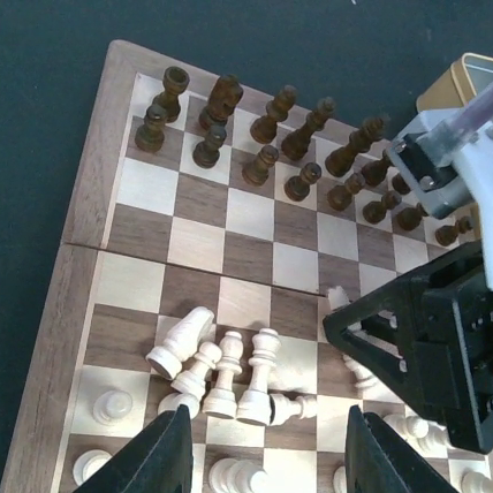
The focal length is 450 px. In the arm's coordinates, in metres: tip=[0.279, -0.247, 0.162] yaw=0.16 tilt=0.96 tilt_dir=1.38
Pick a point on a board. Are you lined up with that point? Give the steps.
Board: at (167, 236)
Going straight down, the gripper lands at: (135, 461)
Offset right in the image ≈ -0.003 m
Offset up in the image ≈ 0.112 m
Image right, in the arm's axes = (cos(yaw), sin(yaw)) = (cos(0.16), sin(0.16)) = (0.987, 0.159)
Image up, in the arm's axes = (-sin(yaw), cos(yaw)) = (-0.159, 0.987)
Move = offset right · image right + offset up · image up = -0.003 · (0.987, 0.159) + 0.112 · (-0.159, 0.987) = (-0.021, 0.110) m
Target = tip + move = (0.279, -0.247) + (-0.021, 0.110) = (0.258, -0.137) m
Distance to move = √((-0.021)² + 0.110²) = 0.112 m
Lined up (within 0.02 m)? 0.112 ≥ 0.02, so no
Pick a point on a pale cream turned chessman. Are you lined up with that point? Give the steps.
Pale cream turned chessman: at (180, 344)
Going straight down, the gripper lands at: (135, 461)
Offset right in the image ≈ 0.006 m
Offset up in the image ≈ 0.051 m
Image right, in the arm's axes = (cos(yaw), sin(yaw)) = (cos(0.16), sin(0.16)) = (0.987, 0.159)
Image up, in the arm's axes = (-sin(yaw), cos(yaw)) = (-0.159, 0.987)
Move = offset right · image right + offset up · image up = 0.006 · (0.987, 0.159) + 0.051 · (-0.159, 0.987) = (-0.002, 0.051) m
Target = tip + move = (0.279, -0.247) + (-0.002, 0.051) = (0.277, -0.196) m
Distance to move = √((-0.002)² + 0.051²) = 0.051 m
Lined up (within 0.02 m)? 0.051 ≥ 0.02, so no
